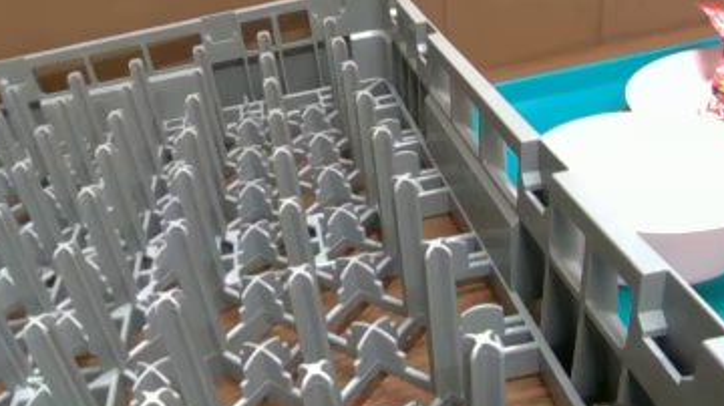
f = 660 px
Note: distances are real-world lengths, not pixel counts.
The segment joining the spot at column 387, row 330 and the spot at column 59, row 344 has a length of 157 mm.
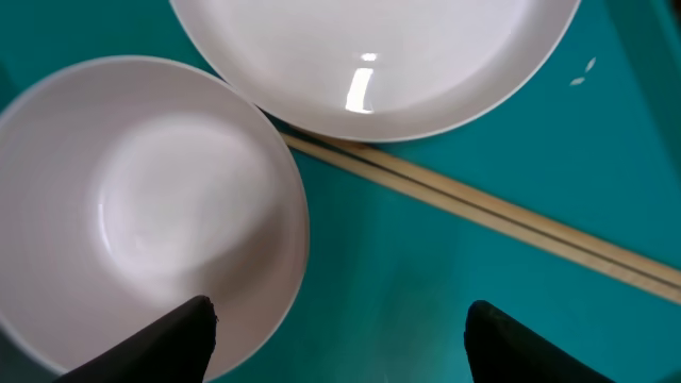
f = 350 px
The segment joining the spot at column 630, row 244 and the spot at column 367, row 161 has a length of 144 mm.
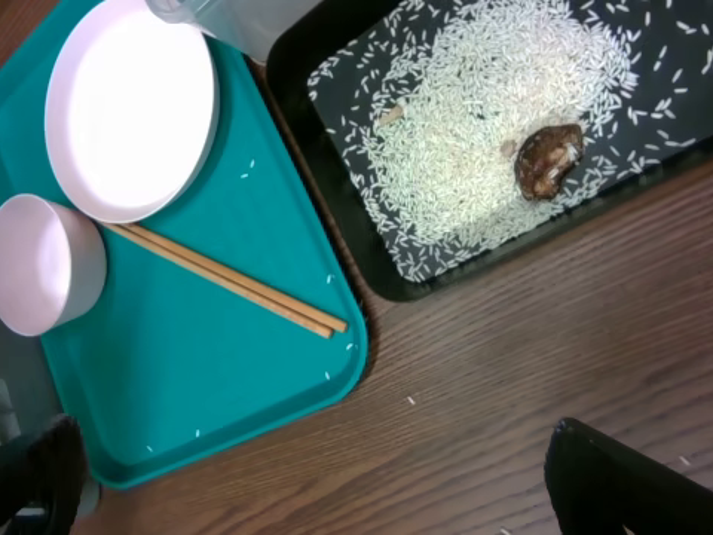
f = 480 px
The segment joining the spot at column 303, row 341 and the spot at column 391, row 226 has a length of 102 mm.
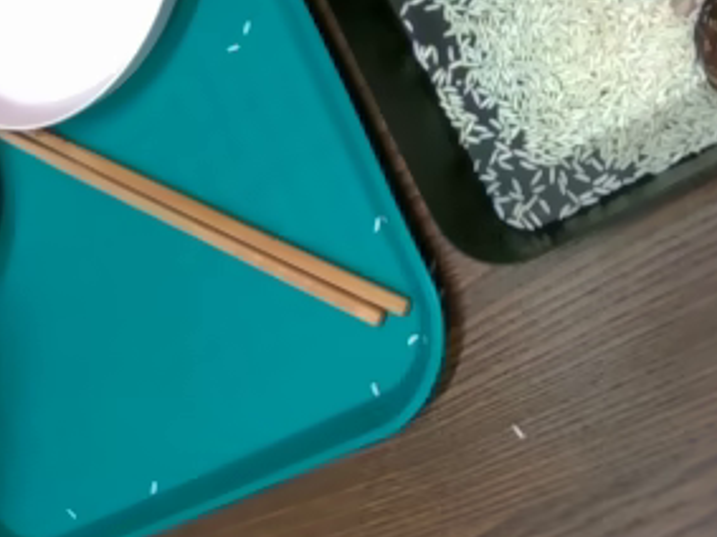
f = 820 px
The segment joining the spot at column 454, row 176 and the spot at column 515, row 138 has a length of 27 mm.
